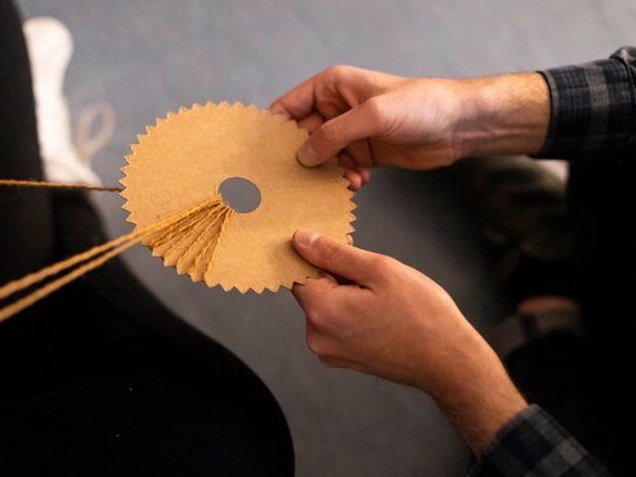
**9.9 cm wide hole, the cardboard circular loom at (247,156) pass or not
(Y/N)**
N

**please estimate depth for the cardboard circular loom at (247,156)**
The cardboard circular loom at (247,156) sits about 83.3 cm away.

